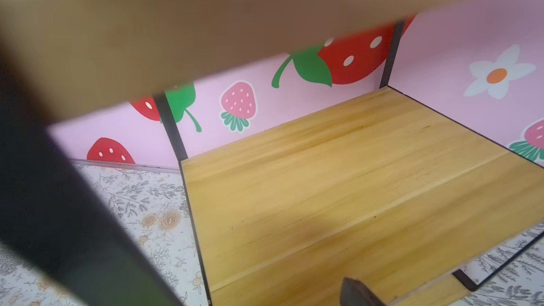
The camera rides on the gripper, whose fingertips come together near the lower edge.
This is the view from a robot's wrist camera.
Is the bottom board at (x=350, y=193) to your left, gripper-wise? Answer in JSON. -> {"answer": false}
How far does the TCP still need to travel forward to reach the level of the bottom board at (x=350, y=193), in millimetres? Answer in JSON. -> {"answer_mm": 114}
